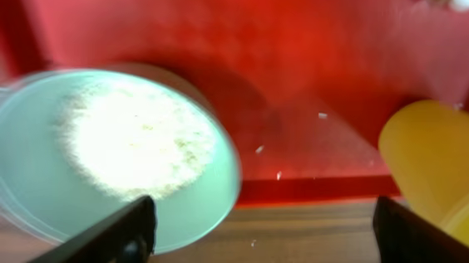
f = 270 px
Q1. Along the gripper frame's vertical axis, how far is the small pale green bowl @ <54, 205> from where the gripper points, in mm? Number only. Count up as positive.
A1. -48

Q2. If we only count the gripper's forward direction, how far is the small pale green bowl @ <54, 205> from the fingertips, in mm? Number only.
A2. 49

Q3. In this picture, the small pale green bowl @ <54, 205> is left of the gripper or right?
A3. left

